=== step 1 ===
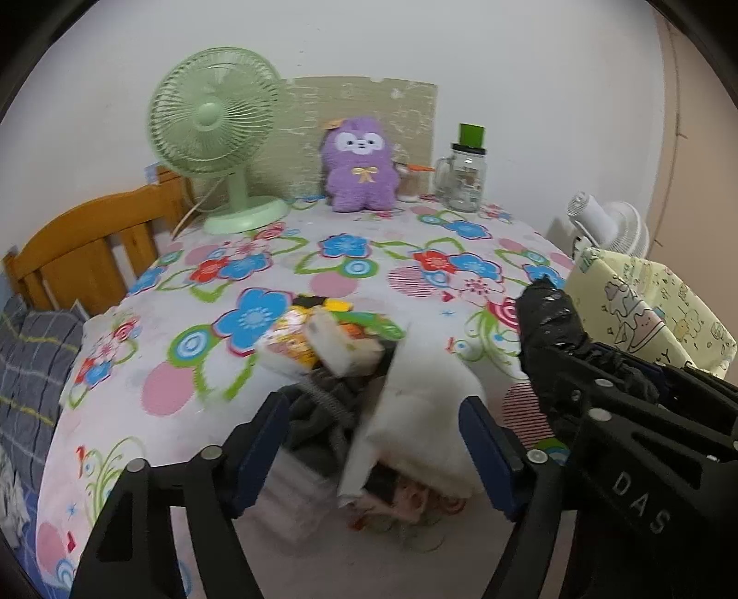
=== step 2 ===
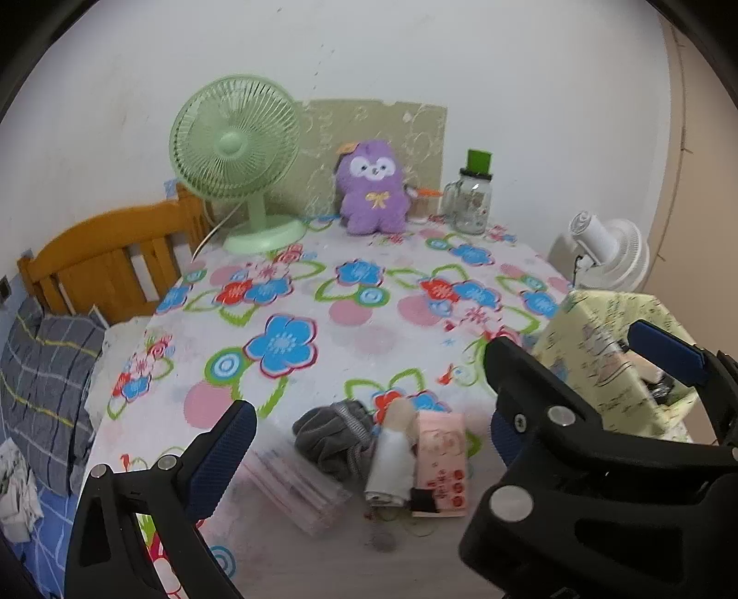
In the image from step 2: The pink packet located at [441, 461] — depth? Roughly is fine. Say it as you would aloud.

nineteen centimetres

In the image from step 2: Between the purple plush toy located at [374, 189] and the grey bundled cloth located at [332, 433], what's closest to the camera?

the grey bundled cloth

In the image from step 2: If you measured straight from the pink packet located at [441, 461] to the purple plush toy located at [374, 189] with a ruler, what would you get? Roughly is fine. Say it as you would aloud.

forty-eight centimetres

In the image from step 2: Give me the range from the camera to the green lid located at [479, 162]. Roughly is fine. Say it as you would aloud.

forty-eight centimetres

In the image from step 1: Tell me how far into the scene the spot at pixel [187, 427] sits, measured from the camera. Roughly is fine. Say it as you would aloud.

sixteen centimetres

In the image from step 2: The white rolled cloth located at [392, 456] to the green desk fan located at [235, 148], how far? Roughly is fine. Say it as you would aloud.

forty-three centimetres

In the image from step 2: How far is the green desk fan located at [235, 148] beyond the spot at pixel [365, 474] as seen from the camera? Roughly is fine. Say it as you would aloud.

fourteen centimetres

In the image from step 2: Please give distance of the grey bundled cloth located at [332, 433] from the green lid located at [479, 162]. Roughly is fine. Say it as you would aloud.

fifty-five centimetres

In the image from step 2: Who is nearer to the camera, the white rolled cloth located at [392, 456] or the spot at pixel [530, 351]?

the white rolled cloth located at [392, 456]

